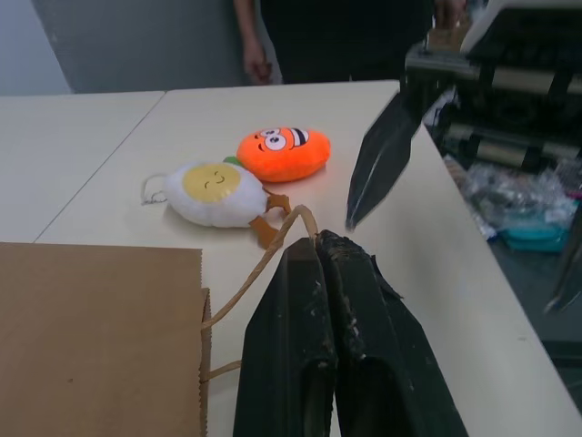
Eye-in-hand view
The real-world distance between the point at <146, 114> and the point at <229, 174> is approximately 26.9 cm.
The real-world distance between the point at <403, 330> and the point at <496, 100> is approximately 10.2 cm.
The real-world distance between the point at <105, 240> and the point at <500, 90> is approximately 28.8 cm.
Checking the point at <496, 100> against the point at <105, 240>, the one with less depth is the point at <496, 100>.
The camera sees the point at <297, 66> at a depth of 84.6 cm.
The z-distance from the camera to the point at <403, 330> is 6.4 cm.
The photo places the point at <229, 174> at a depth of 30.4 cm.
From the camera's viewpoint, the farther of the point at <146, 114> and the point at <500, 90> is the point at <146, 114>.
